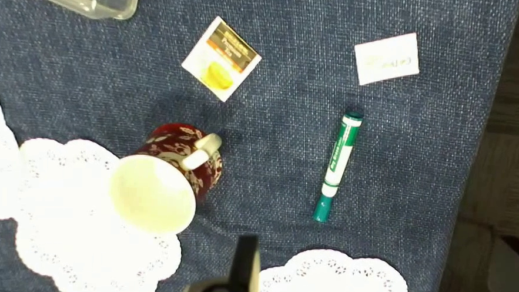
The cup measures 77 mm across.
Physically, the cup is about 123 mm in length.
